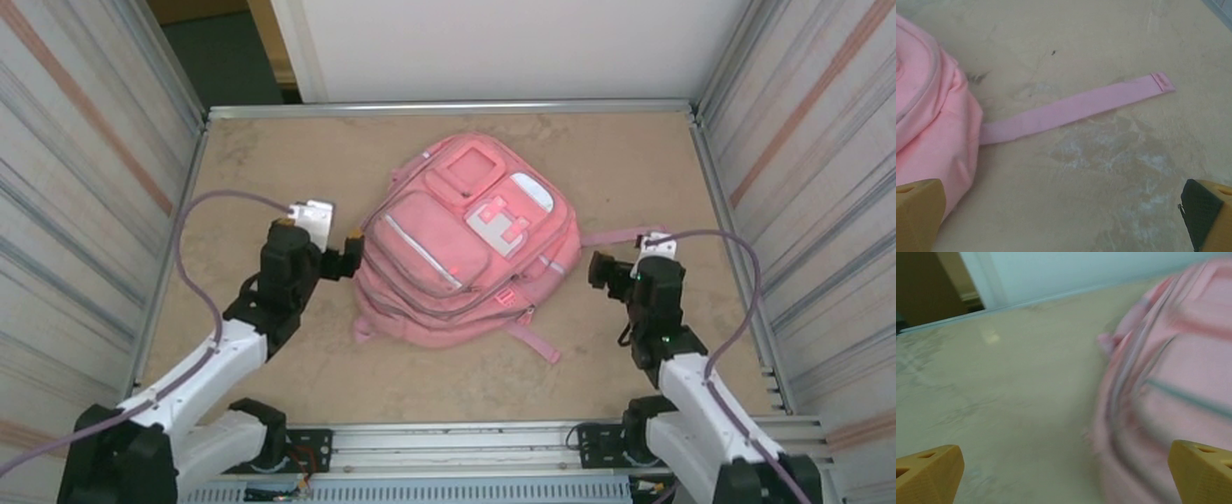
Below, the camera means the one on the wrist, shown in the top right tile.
- Euclidean distance, fingertips → the bag seen at x=911, y=112?
1) 15cm 2) 10cm 3) 22cm 4) 33cm
- 1
